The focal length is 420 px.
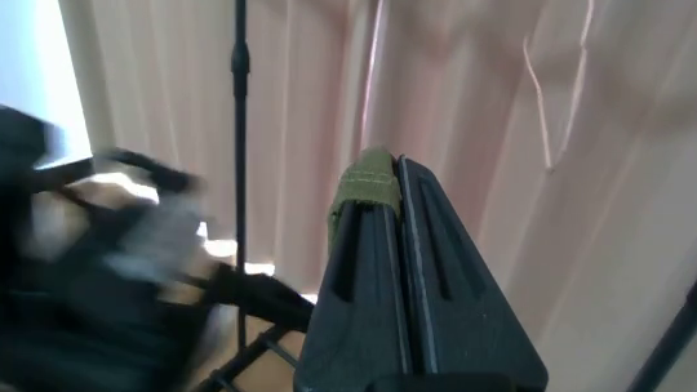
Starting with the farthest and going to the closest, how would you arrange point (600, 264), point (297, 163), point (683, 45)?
point (297, 163) > point (600, 264) > point (683, 45)

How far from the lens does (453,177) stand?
0.79 meters

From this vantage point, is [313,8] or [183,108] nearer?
[313,8]

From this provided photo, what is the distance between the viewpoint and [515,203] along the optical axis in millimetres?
763

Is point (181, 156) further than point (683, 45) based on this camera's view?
Yes

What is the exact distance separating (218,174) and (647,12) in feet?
3.38

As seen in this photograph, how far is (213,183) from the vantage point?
1.24 m

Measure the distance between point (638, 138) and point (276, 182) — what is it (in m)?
0.81

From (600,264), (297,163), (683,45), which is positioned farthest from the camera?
(297,163)

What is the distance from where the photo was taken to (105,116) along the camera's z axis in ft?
4.46

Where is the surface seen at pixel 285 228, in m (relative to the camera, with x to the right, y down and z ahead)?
(-0.169, 0.089, 1.135)

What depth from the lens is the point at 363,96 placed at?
839 millimetres

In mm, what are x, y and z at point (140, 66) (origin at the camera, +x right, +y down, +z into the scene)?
(-568, -354, 1140)

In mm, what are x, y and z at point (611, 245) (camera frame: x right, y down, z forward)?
(452, 86, 700)

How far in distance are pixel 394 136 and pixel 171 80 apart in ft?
2.15

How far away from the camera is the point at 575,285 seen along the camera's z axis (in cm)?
77.1

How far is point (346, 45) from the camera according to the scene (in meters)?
0.80

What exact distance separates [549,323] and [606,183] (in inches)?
13.29

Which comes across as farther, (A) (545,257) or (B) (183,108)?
(B) (183,108)

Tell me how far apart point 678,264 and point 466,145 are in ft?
1.28

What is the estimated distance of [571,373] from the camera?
0.87 meters

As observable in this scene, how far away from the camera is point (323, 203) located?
1.03 meters

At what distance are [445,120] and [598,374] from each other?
0.61 m
